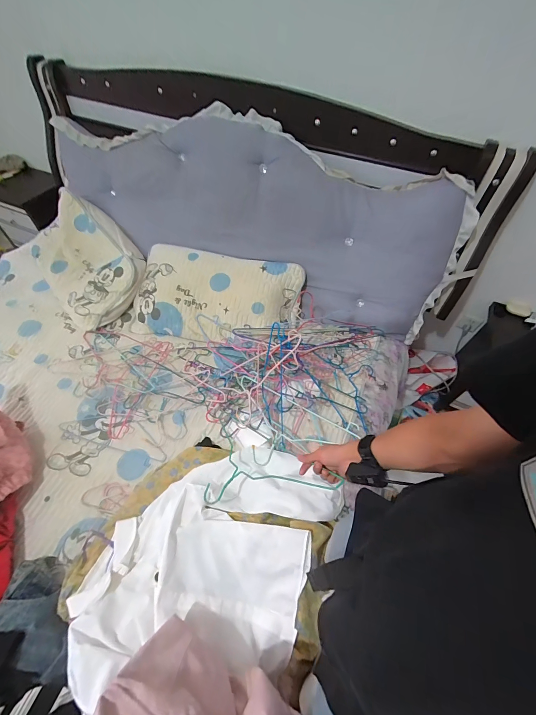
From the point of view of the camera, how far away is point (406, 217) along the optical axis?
3.189ft

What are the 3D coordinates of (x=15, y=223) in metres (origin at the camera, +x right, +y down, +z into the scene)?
(-1.542, -0.819, 1.812)

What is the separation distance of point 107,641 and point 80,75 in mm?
1980

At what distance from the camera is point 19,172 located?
1.718 metres

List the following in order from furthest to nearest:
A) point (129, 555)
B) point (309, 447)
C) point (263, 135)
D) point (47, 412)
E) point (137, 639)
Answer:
point (263, 135) > point (47, 412) > point (309, 447) > point (129, 555) > point (137, 639)

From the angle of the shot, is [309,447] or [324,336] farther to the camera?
[324,336]

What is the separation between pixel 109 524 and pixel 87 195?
1.399m

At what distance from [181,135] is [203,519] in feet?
4.517

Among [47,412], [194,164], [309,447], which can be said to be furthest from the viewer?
[194,164]

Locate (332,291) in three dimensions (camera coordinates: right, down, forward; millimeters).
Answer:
(244, -248, 1115)

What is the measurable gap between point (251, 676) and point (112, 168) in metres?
1.683

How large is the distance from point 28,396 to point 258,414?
776 mm

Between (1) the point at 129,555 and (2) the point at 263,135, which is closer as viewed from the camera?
(1) the point at 129,555

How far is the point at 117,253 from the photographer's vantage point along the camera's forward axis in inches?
50.34

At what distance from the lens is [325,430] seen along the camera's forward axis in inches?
37.74

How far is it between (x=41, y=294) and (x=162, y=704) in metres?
1.363

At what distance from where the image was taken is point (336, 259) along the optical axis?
1.124 meters

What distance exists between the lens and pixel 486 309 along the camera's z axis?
1276 mm

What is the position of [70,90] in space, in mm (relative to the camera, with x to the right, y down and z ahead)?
(-892, -1205, 1343)

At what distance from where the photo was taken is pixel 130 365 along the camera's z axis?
1062mm

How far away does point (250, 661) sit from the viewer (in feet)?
1.884

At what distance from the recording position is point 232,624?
0.611 meters

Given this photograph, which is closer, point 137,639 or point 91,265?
point 137,639
